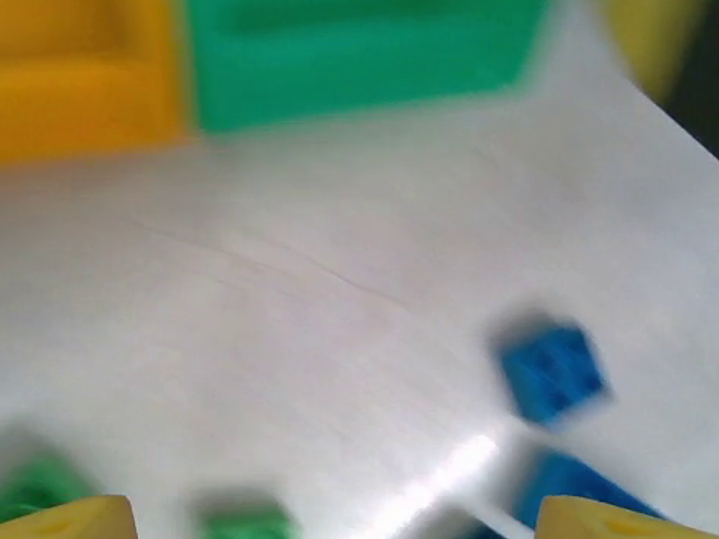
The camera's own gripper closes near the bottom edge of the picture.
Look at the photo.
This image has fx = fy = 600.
Query: Does the blue lego at x=552, y=372 appear on the right-hand side relative to the gripper?
Result: Yes.
Query: how far do I still have to push forward to be even with the blue brick at x=563, y=475
A rough figure will do.
Result: 11 cm.
Query: quick check: the blue brick at x=563, y=475 left or right of the tool tip
Result: Right.
